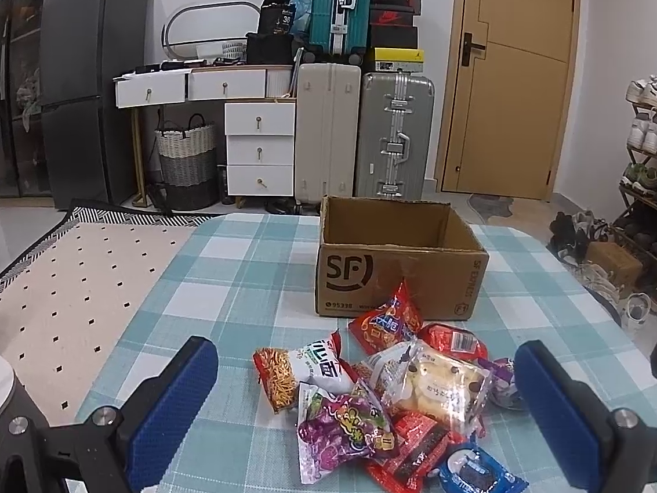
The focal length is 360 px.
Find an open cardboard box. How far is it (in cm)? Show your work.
Position in the image: (399, 259)
Edge pixels: (318, 255), (486, 265)
Size in pixels = sqrt((486 - 318)^2 + (265 - 255)^2) = 168 px
Physical size: about 24.3 cm
Depth = focal length * physical size / size in pixels = 360 * 24.3 / 168 = 52.1 cm
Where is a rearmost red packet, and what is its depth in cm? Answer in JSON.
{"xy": [385, 323], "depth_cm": 44.5}
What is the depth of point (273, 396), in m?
0.338
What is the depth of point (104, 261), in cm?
151.4
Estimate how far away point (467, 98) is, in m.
2.463
